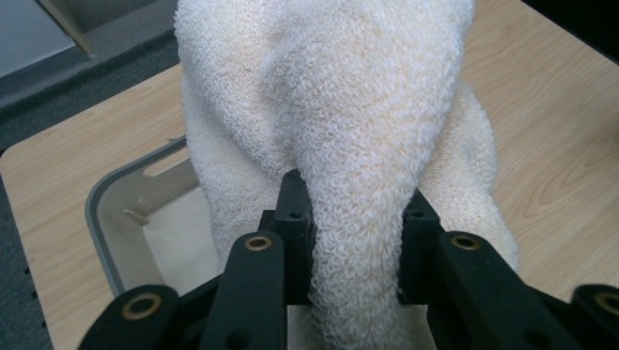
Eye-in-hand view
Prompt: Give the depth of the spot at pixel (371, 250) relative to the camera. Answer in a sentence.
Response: From the viewpoint of this photo, the spot at pixel (371, 250) is 0.080 m away.

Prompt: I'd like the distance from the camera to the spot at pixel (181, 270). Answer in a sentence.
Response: From where the picture was taken, the spot at pixel (181, 270) is about 0.351 m away.

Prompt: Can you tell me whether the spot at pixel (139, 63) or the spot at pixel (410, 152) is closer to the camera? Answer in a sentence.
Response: In this photo, of the spot at pixel (139, 63) and the spot at pixel (410, 152), the one closer to the camera is the spot at pixel (410, 152).

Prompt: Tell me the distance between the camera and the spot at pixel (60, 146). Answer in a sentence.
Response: From the look of it, the spot at pixel (60, 146) is 0.426 m from the camera.

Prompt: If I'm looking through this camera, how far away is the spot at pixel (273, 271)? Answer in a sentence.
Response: The image puts the spot at pixel (273, 271) at a depth of 0.063 m.

